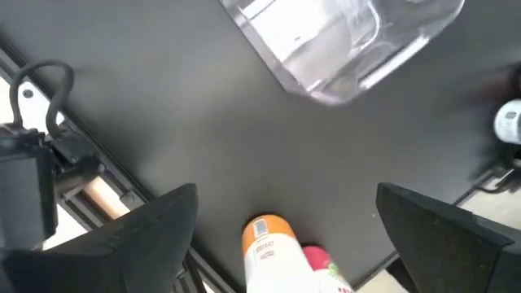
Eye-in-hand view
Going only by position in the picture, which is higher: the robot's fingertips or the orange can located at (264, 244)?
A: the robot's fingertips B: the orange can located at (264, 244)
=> A: the robot's fingertips
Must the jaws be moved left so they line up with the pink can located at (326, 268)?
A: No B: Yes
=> A: No
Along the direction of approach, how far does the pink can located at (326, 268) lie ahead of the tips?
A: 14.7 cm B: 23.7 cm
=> A: 14.7 cm
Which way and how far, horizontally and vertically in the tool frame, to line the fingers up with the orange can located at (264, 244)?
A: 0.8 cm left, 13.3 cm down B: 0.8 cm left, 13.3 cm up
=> A: 0.8 cm left, 13.3 cm down
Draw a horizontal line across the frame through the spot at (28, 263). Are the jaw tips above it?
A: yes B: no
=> A: yes
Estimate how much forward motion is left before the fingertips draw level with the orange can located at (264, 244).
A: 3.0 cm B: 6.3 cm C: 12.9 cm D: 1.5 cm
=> C: 12.9 cm
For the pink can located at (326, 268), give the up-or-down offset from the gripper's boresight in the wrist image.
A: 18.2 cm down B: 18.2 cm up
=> A: 18.2 cm down
